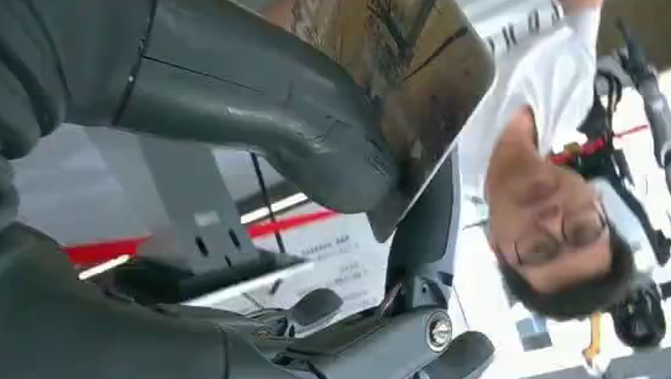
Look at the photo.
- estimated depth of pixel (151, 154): 50.1 in
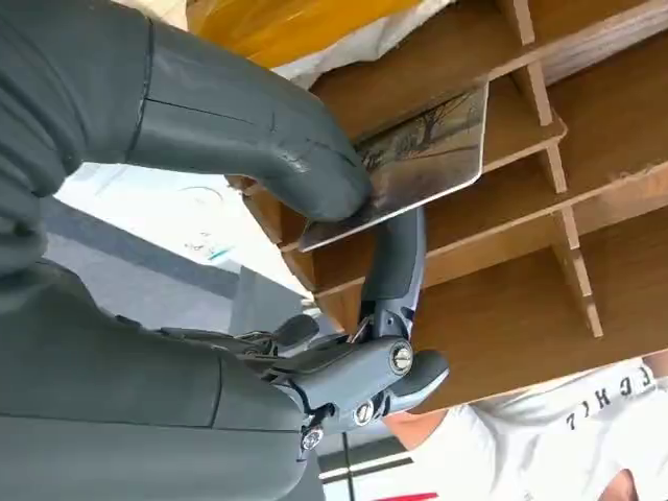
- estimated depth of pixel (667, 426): 29.9 in
